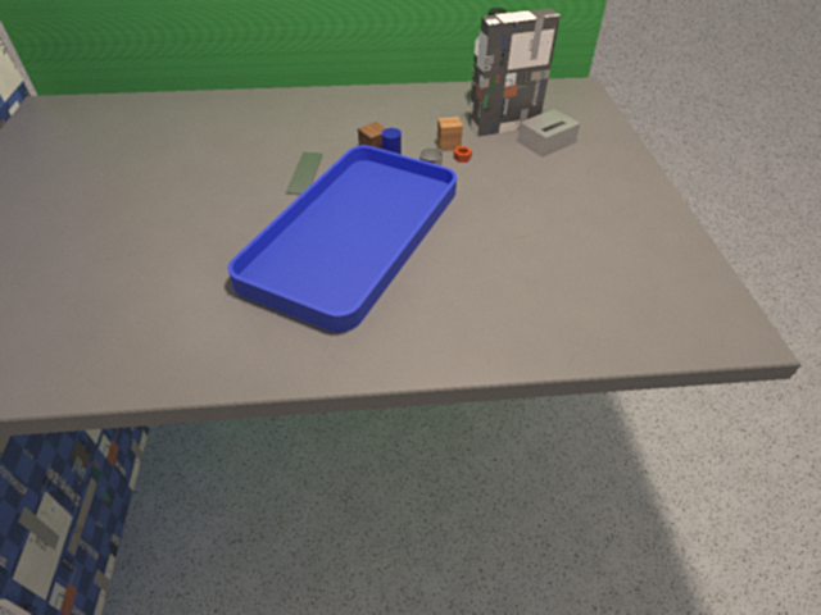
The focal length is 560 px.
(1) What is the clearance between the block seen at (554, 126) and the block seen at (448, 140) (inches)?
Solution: 3.9
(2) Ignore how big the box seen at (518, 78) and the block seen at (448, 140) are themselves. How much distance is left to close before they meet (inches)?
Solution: 1.5
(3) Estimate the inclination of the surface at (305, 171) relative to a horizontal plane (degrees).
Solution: 0
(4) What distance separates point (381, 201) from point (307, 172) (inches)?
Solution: 5.5
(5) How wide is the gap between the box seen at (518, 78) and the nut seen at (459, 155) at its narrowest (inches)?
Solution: 2.2
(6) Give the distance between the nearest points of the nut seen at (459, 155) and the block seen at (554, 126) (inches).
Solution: 3.7
